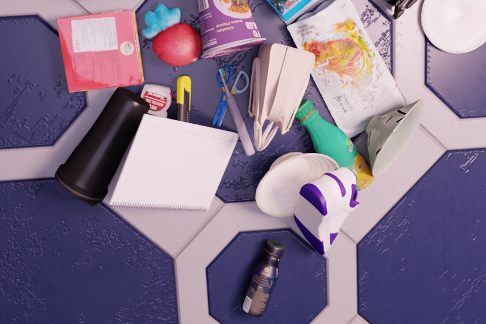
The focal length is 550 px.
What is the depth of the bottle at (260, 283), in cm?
114.6
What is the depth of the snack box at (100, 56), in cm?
105.2
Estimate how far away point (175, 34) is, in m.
1.017
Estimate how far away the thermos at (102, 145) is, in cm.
105.0
